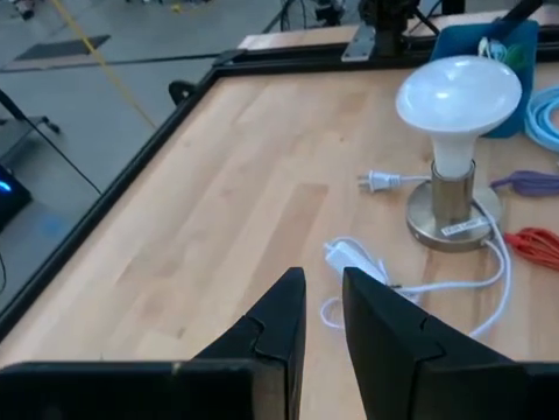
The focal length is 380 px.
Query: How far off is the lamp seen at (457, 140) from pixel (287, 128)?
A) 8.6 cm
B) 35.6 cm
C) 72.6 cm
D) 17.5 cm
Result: B)
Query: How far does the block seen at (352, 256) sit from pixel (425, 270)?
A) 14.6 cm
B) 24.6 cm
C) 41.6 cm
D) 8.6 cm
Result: D)
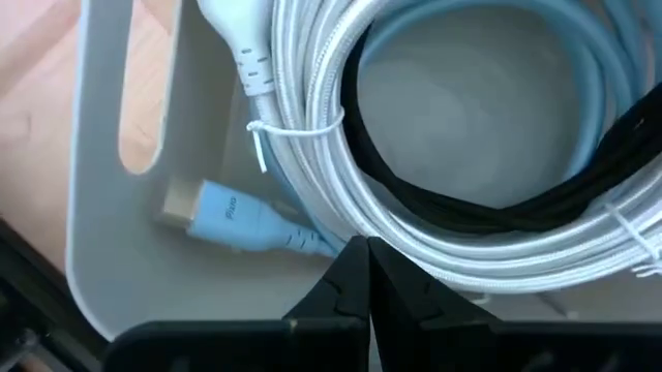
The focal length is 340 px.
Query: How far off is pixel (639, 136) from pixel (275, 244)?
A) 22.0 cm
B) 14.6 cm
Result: B)
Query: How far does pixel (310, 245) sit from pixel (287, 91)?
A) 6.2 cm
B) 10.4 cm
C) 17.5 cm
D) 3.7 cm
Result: A)
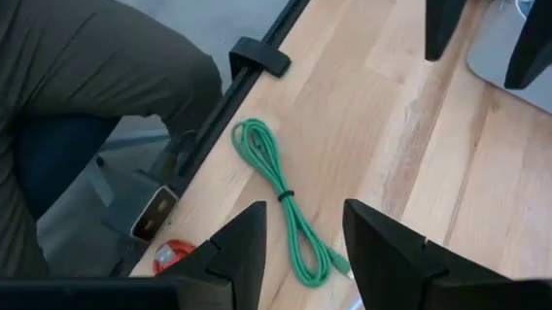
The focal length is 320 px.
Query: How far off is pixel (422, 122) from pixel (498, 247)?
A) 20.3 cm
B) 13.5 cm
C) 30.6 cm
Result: B)
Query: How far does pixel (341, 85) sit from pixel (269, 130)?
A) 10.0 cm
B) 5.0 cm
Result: A)
